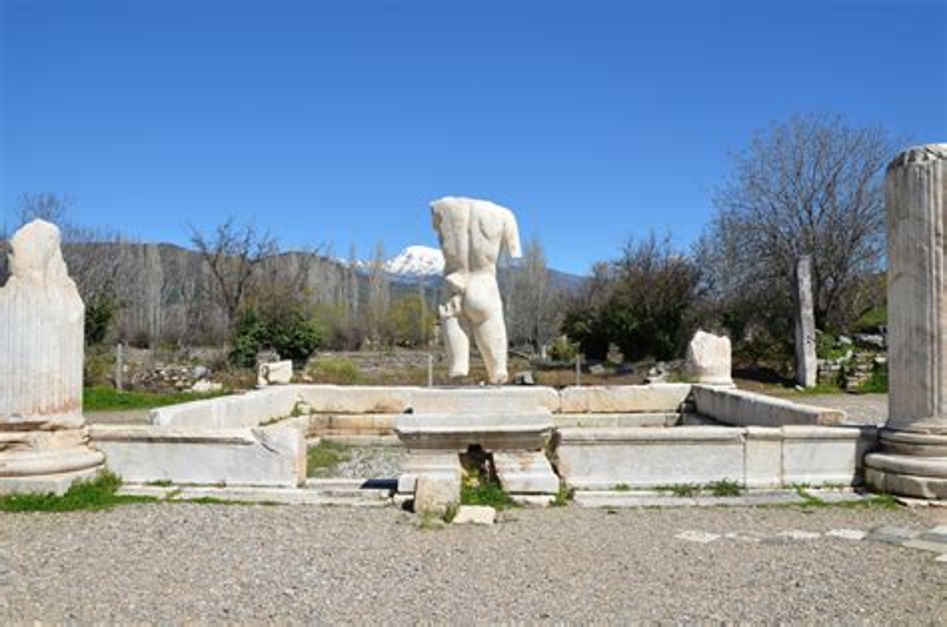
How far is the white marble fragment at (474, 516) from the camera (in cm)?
519.5
